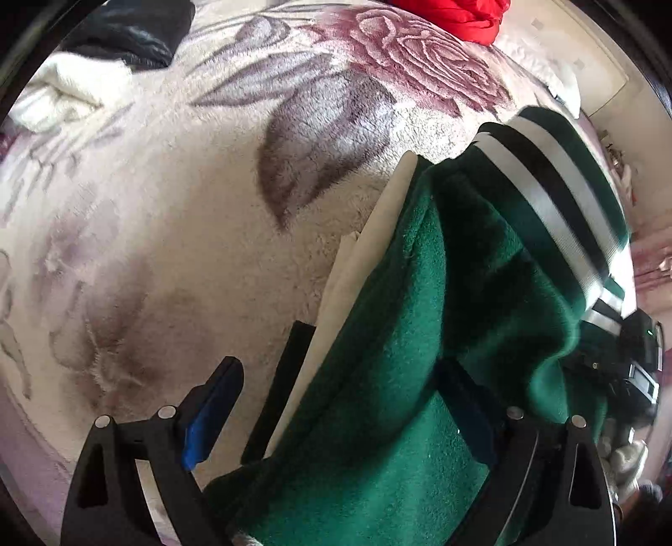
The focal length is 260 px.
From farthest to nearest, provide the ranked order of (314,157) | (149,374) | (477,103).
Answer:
1. (477,103)
2. (314,157)
3. (149,374)

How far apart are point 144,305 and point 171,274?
0.091 ft

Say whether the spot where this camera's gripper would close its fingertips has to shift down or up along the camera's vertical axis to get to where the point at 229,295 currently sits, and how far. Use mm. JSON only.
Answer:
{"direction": "up", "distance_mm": 30}

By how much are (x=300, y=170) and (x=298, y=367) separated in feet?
0.442

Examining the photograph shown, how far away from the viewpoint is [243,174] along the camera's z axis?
0.164 m

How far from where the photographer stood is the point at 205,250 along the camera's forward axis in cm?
14.8

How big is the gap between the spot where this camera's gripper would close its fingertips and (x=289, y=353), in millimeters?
31

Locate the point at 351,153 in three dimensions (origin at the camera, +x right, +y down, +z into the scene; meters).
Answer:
(0.013, -0.107, 0.187)

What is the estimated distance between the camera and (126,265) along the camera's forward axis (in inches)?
5.23

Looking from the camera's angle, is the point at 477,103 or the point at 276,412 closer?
the point at 276,412

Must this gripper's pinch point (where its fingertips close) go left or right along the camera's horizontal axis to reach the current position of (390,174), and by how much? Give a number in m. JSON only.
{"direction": "right", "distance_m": 0.044}

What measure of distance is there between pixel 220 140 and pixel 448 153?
212mm

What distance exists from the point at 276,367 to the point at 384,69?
1.149 feet

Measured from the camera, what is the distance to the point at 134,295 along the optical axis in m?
0.130

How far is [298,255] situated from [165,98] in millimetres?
225

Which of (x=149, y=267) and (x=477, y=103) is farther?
(x=477, y=103)

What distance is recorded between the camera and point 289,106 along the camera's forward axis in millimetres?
187

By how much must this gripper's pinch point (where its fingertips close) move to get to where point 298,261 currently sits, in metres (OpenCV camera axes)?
(-0.022, -0.051, 0.029)

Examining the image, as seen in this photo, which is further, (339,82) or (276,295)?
(339,82)

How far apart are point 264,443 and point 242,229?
13.3cm

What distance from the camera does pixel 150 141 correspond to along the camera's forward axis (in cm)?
15.4

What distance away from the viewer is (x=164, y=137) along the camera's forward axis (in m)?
0.157

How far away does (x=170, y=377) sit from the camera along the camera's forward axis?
126mm

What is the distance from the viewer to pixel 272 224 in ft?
0.528

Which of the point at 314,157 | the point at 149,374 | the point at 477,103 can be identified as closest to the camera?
the point at 149,374

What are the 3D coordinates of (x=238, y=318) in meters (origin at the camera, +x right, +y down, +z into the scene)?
(-0.057, 0.019, 0.144)

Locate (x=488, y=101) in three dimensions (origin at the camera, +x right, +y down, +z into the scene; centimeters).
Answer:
(26.3, -31.9, 29.7)
